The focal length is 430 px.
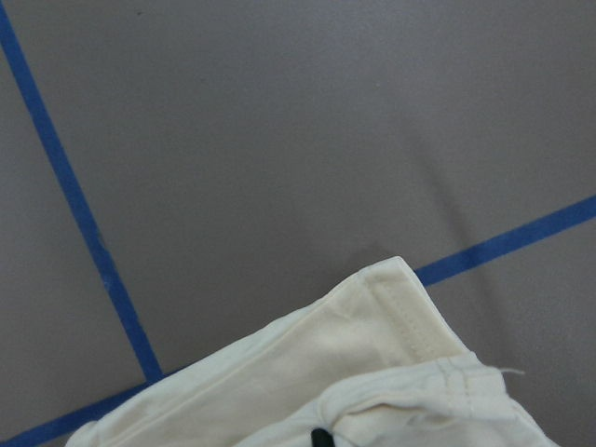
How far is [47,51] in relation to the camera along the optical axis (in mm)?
232

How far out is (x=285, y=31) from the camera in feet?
0.718

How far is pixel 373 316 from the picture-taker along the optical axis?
8.14 inches

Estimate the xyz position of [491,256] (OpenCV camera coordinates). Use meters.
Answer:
(0.093, 0.017, 0.209)

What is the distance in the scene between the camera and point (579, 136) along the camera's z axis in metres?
0.204

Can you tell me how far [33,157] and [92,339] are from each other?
0.339ft

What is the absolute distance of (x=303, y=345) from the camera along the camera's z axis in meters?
0.207

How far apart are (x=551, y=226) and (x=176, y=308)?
191 mm

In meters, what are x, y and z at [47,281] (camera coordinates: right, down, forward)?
(-0.136, 0.032, 0.232)

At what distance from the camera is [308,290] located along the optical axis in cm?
21.7

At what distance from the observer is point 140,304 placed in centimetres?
22.7

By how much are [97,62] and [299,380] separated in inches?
7.67

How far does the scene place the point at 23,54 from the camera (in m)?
0.234

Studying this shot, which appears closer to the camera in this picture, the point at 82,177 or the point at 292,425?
the point at 292,425

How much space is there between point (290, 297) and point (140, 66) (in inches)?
5.68

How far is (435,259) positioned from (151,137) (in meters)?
0.158

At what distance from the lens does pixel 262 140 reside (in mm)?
220

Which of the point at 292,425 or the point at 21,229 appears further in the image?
the point at 21,229

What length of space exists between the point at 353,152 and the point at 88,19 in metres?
0.159

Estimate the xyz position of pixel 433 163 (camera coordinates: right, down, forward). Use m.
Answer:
(0.066, -0.029, 0.211)

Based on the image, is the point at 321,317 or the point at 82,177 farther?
the point at 82,177
